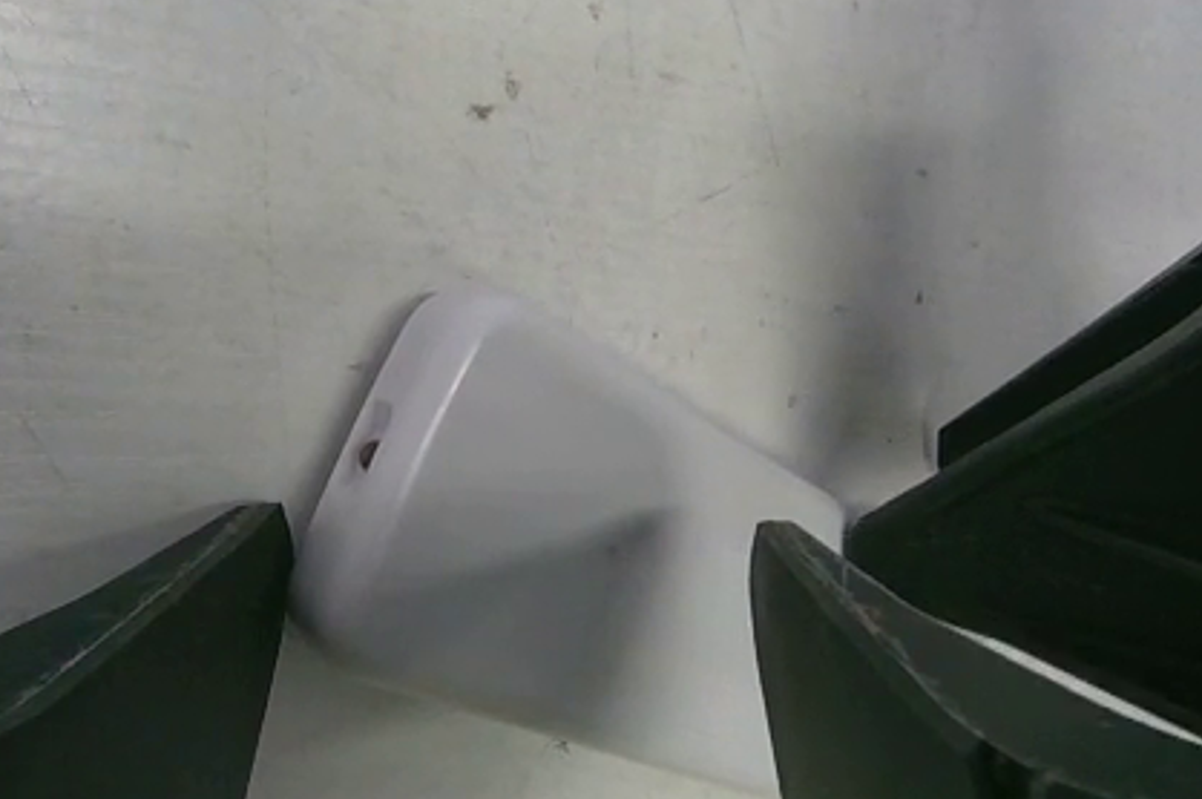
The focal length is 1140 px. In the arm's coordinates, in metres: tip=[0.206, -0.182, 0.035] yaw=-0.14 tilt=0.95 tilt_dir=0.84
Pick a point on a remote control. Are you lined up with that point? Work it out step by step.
Remote control: at (559, 570)
Spot straight below the gripper: (501, 534)
Gap right in the image ≈ 0.010 m
Gap up in the image ≈ -0.007 m
Image right, in the arm's axes = (cos(yaw), sin(yaw)) = (cos(-0.14), sin(-0.14)) = (0.990, -0.140)
Image up, in the arm's axes = (-sin(yaw), cos(yaw)) = (0.140, 0.990)
Move = gap right × image right + gap up × image up = 0.010 × (0.990, -0.140) + (-0.007) × (0.140, 0.990) = (0.009, -0.008) m
Target = tip + move = (0.206, -0.182) + (0.009, -0.008) = (0.215, -0.190) m
Length of the move = √(0.009² + (-0.008)²) = 0.012 m
Lined up (within 0.02 m)? 0.012 < 0.02, so yes
